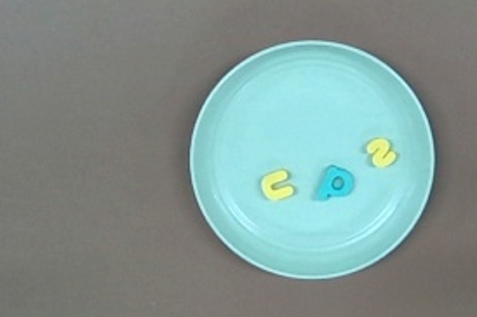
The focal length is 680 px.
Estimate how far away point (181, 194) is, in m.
0.579
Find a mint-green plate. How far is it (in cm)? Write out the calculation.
Pixel: (300, 108)
Endpoints: (190, 159), (434, 159)
Size in the image = 434 - 190 = 244 px
Actual size ≈ 19.9 cm
Depth = focal length · actual size / size in the image = 680 · 19.9 / 244 = 55.5 cm
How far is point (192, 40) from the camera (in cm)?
55.2
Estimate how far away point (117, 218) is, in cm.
58.4
